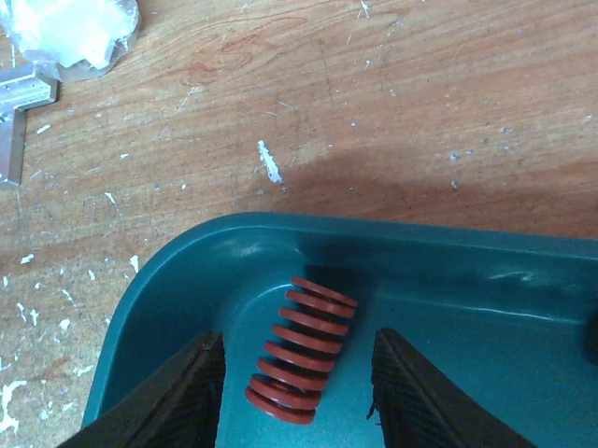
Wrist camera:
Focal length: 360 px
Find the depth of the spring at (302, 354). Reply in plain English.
Maybe 5.4 inches.

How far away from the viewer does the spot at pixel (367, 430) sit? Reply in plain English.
Somewhere near 5.9 inches.

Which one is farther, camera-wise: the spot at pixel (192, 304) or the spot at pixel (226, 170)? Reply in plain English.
the spot at pixel (226, 170)

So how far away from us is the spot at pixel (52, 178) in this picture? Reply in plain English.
8.8 inches, roughly.

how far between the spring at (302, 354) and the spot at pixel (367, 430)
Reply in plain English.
Estimated: 1.9 inches.

